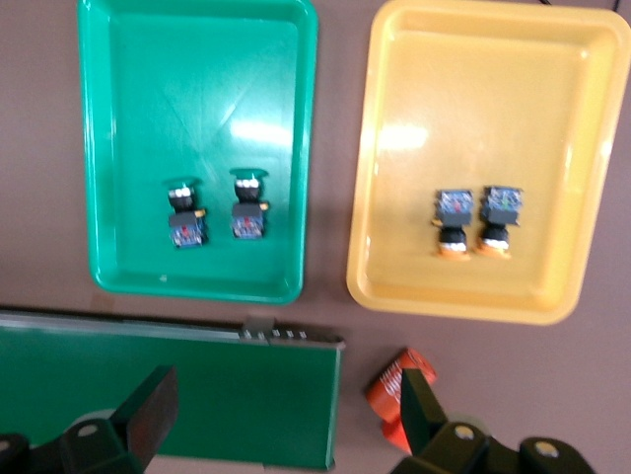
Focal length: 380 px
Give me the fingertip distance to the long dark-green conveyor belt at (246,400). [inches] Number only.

11.6

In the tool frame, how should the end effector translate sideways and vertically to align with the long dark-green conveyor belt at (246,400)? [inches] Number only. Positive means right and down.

-2.6, 5.9

